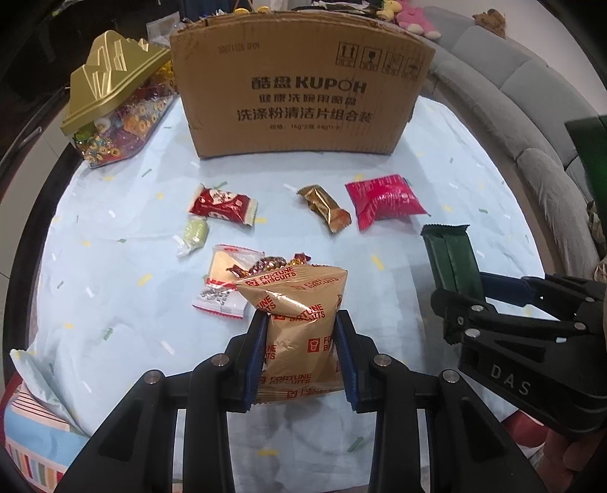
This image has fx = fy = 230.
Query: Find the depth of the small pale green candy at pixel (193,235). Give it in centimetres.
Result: About 18.7 cm
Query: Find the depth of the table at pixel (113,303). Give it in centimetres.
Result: About 16.0 cm
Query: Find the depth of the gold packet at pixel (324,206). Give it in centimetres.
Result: About 19.8 cm
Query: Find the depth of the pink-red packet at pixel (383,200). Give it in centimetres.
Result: About 18.9 cm
